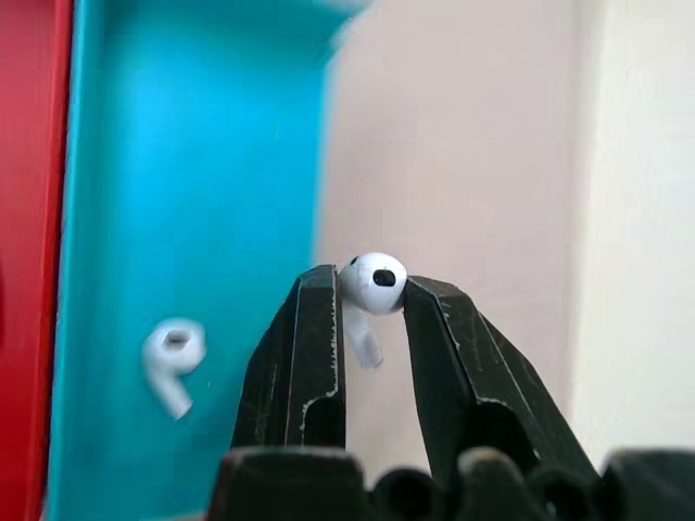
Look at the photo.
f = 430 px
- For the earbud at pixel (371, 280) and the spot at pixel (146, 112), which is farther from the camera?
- The spot at pixel (146, 112) lies farther out.
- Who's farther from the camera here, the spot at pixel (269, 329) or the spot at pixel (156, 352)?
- It's the spot at pixel (156, 352).
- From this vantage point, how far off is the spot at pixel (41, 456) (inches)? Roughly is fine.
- Close to 4 in.
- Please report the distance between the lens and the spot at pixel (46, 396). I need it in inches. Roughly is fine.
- It's about 4 in away.
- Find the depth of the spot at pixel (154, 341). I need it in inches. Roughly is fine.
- It's 5 in away.
